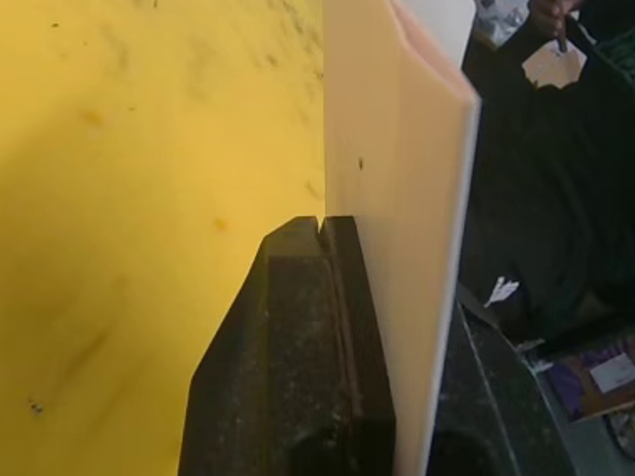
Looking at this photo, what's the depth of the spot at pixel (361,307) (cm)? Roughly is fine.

7 cm

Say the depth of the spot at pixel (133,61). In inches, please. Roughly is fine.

8 in

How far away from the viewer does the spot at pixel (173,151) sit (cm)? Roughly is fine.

20 cm

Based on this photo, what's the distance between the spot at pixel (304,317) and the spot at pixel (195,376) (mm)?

13 mm

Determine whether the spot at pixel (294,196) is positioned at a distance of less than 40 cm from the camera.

Yes

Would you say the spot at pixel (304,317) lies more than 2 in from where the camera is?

Yes

